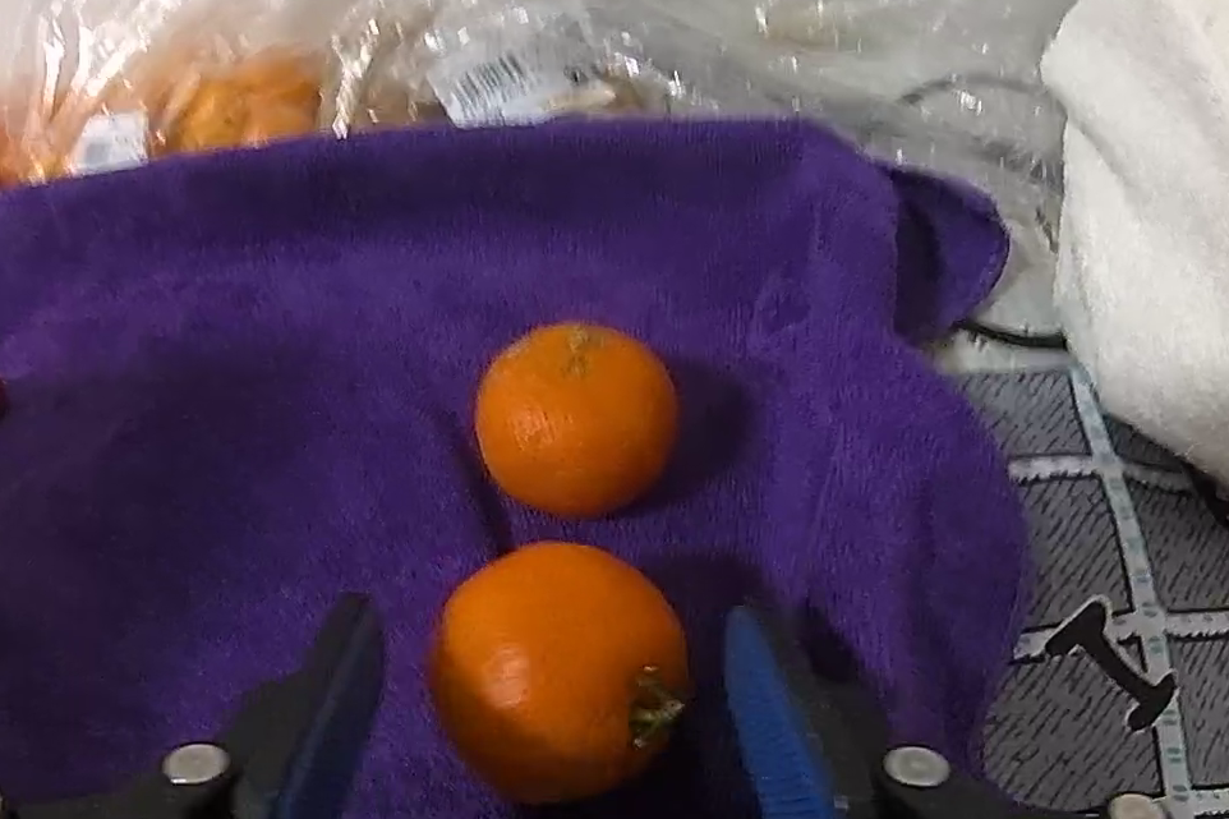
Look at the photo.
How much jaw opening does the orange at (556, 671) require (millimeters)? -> 38mm.
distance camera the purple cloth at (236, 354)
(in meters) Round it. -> 0.21m.
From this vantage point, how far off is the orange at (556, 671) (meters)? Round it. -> 0.10m.
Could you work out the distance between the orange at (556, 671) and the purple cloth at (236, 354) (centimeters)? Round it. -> 15cm.
